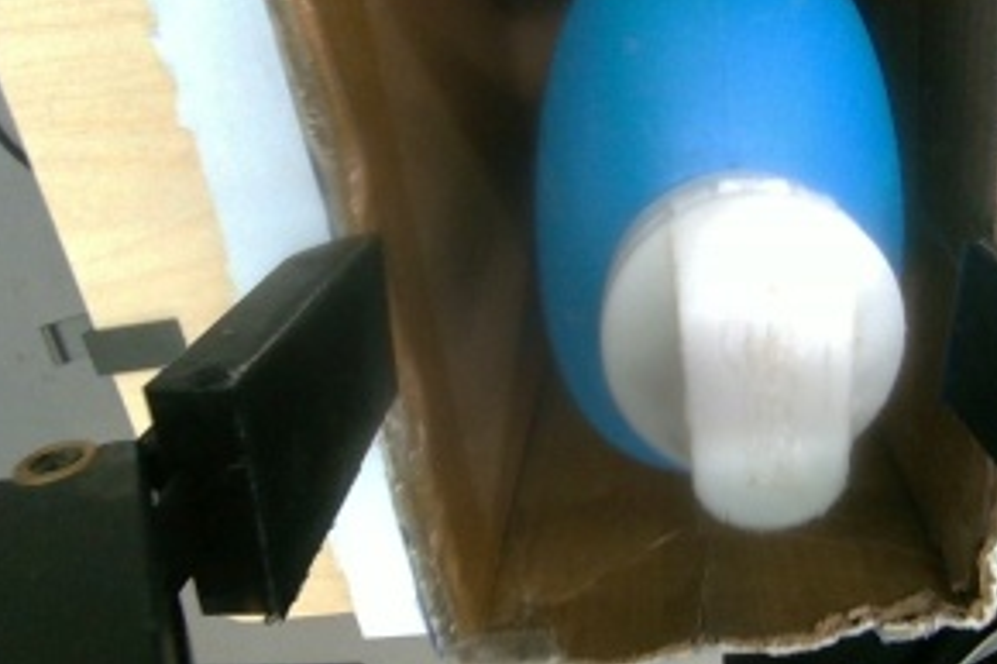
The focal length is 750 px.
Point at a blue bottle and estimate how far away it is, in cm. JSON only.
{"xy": [716, 101], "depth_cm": 9.1}
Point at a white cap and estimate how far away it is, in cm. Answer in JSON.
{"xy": [761, 342], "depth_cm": 6.9}
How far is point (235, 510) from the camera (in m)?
0.066
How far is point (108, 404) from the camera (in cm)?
111.4
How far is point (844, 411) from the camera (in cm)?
7.1
